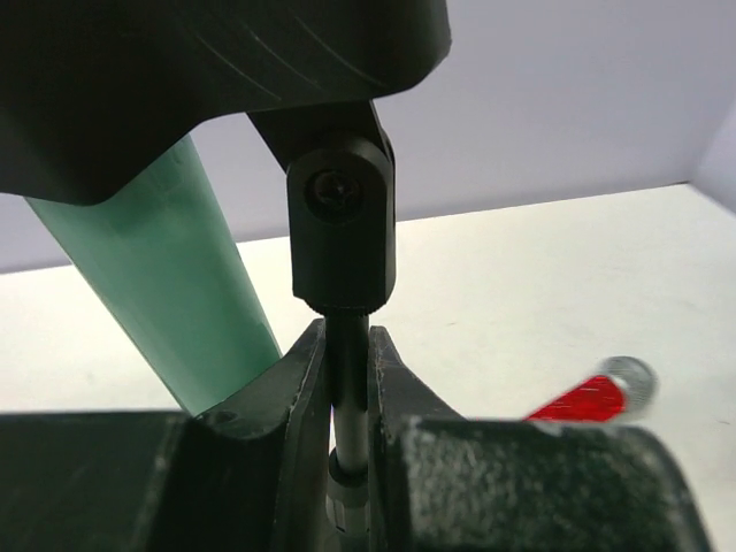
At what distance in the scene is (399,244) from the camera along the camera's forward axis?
0.619 meters

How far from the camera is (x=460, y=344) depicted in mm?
488

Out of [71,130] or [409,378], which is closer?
[71,130]

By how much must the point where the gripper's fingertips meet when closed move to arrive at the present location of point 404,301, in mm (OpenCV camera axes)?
(50, 7, 386)

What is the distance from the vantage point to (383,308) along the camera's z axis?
52.6 centimetres

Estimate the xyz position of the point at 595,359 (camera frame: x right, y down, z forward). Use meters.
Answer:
(0.244, 0.083, 0.477)

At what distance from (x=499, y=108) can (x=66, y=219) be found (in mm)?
599

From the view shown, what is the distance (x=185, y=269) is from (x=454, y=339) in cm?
41.2

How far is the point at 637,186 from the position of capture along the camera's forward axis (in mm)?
772

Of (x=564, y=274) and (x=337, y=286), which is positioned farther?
(x=564, y=274)

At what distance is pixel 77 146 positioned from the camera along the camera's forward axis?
0.074 m

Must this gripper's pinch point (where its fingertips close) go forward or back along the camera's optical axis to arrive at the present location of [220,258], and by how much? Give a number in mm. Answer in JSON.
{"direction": "back", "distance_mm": 28}

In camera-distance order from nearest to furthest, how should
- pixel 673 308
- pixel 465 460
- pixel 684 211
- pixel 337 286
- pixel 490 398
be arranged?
pixel 465 460 → pixel 337 286 → pixel 490 398 → pixel 673 308 → pixel 684 211

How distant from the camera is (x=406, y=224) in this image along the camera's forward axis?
65.5 centimetres

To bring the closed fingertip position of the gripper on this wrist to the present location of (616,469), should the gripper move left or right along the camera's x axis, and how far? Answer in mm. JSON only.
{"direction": "right", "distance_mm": 23}

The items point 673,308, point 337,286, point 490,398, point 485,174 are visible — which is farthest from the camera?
point 485,174

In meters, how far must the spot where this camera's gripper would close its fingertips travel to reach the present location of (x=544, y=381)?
0.366

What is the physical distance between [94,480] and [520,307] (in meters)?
0.541

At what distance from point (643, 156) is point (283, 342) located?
0.654 m

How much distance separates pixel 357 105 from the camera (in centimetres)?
7.9

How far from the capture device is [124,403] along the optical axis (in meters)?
0.424

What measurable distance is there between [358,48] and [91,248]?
7.6 centimetres

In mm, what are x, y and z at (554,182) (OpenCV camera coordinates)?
(299, -156, 711)

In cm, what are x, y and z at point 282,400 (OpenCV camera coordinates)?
(-1.5, 2.2, 8.3)

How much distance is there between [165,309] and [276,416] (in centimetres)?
5.9

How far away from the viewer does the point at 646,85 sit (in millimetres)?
641

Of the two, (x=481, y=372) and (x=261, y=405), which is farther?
(x=481, y=372)
